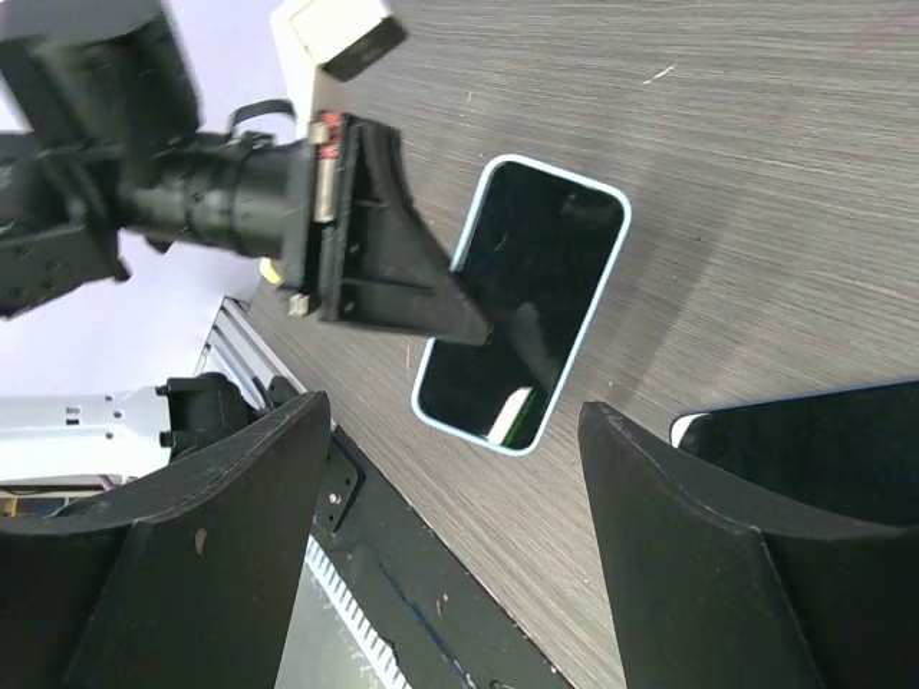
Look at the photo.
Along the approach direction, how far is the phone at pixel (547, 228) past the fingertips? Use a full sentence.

Measured along the approach axis, the fingertips are short of the phone at pixel (547, 228) by 0.139 metres.

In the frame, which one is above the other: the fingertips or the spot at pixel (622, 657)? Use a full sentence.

In the frame, the fingertips are above the spot at pixel (622, 657).

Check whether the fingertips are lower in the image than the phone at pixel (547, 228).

Yes.

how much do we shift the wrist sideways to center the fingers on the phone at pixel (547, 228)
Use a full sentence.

Compared with the fingertips, the phone at pixel (547, 228) sits off to the side by 0.045 metres to the right.

